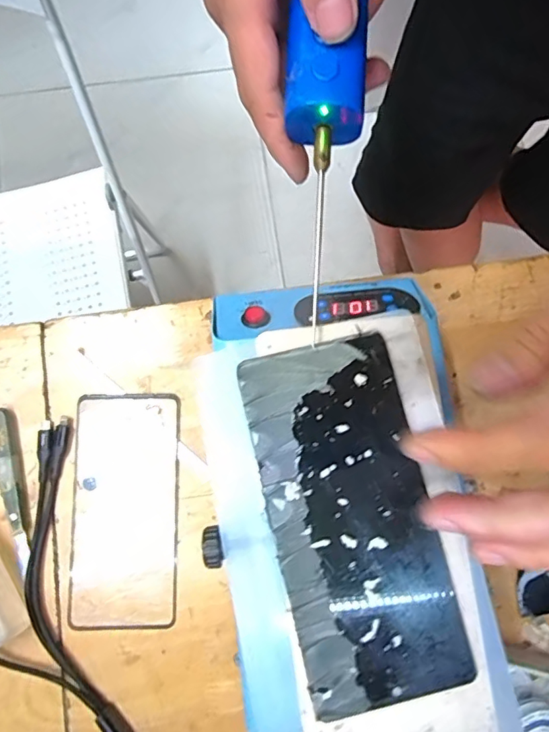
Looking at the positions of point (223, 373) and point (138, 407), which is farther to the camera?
point (138, 407)

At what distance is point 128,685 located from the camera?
328 millimetres

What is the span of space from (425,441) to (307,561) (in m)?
0.08

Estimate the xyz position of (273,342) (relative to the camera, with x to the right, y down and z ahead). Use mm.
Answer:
(0, -11, 235)

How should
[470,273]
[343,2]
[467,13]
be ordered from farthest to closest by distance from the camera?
[467,13] → [470,273] → [343,2]

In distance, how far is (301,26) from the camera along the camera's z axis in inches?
8.72

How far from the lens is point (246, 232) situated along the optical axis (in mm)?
1138

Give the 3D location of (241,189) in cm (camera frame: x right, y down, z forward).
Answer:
(-7.4, -40.0, 115.6)

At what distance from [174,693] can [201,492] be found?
0.13 m

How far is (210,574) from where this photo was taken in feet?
1.13

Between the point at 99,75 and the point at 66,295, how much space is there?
72.4cm

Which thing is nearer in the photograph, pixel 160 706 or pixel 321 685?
pixel 321 685

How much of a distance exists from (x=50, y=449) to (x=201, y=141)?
99.7 cm

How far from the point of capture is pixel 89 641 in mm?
333

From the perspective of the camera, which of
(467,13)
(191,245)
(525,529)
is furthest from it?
(191,245)

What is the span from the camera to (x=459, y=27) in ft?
1.48

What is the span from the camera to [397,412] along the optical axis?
0.23 metres

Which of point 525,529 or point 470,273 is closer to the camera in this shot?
point 525,529

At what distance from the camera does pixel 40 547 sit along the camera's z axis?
0.34 metres

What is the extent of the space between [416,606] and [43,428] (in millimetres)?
268

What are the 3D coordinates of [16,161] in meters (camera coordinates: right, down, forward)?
(-0.564, -0.446, 1.117)

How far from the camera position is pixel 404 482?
0.734 ft

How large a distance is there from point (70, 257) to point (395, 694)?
63.8 centimetres
